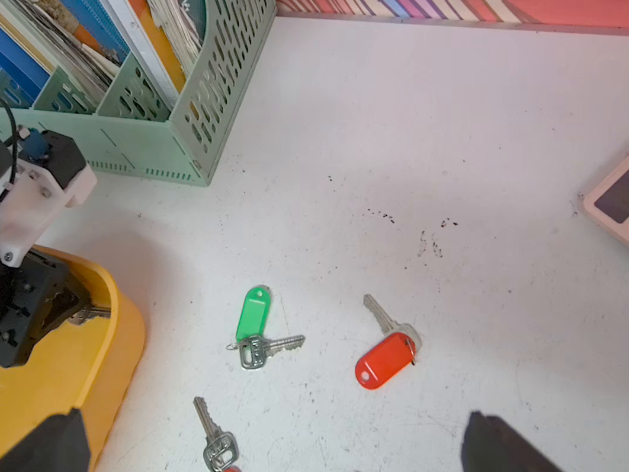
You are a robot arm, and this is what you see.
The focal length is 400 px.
When swapping the red tag at (392, 353) and the silver key at (254, 348), which object travels toward the left of the frame: the silver key at (254, 348) or the red tag at (392, 353)?
the red tag
On the horizontal interval spanning the centers of the red tag at (392, 353) and the green key at (254, 313), which end, left or right, is the red tag at (392, 353) at?
right
